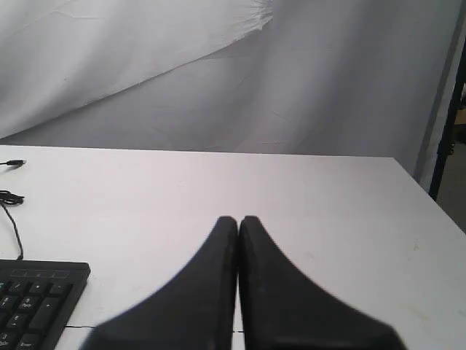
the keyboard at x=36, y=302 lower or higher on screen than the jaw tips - lower
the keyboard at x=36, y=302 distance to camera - 32 cm
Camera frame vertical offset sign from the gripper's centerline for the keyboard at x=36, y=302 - down
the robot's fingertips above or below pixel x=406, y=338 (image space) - above
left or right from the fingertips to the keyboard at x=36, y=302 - left
